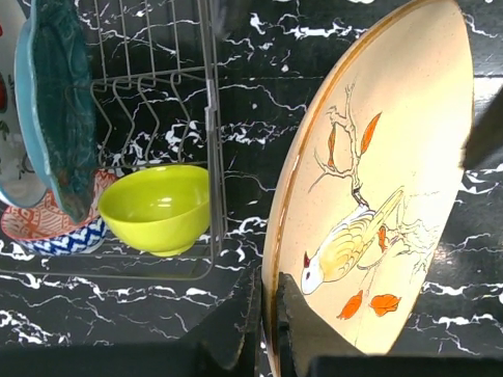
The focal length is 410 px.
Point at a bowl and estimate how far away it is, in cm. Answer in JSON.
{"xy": [155, 209], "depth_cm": 41.3}
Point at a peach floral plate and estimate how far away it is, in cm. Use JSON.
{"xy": [371, 174], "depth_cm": 19.5}
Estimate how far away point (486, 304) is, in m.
0.412
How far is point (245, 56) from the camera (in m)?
0.419
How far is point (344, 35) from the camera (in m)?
0.392
